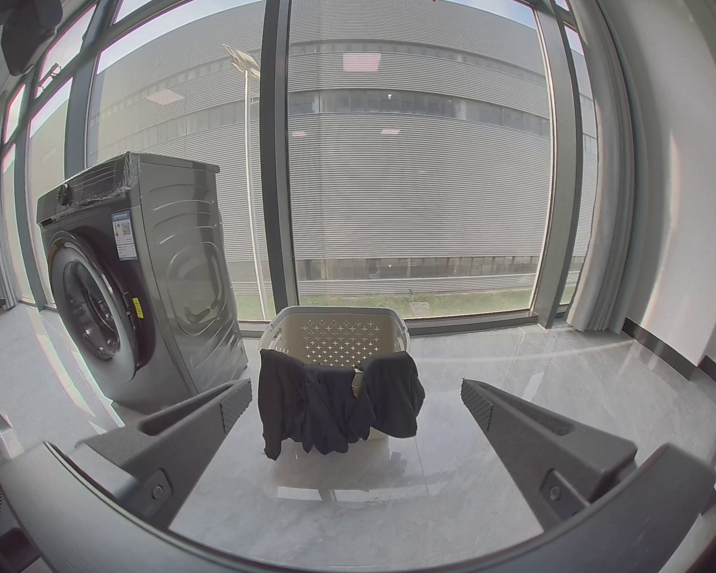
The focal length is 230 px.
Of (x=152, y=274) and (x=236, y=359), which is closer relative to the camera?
(x=152, y=274)

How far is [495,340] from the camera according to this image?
1063 mm

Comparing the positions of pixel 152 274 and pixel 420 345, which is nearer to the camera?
pixel 152 274

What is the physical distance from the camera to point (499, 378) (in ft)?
2.70

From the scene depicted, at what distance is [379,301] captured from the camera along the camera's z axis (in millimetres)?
1163

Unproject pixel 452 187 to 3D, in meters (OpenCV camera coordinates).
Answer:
(0.446, -0.460, 0.951)

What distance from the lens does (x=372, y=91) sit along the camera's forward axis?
2.516ft

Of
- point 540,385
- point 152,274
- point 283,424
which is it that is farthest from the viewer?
point 540,385

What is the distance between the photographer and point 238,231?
970 mm

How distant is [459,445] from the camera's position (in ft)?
1.91

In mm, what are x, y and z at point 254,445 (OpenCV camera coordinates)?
(-314, 499, 580)

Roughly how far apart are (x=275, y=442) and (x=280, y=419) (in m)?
0.07

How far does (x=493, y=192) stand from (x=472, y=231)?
228mm

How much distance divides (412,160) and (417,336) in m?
0.86

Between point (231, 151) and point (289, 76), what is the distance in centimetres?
42.6

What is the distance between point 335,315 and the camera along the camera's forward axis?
0.72m

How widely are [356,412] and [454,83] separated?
132.2 cm

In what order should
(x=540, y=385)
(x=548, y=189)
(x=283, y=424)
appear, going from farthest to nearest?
(x=548, y=189) → (x=540, y=385) → (x=283, y=424)

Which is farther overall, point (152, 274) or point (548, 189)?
point (548, 189)

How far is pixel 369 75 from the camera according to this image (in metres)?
0.73

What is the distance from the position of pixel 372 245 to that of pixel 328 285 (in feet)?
0.97

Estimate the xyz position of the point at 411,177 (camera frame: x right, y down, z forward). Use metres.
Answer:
(0.242, -0.484, 0.929)

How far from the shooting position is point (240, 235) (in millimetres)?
978
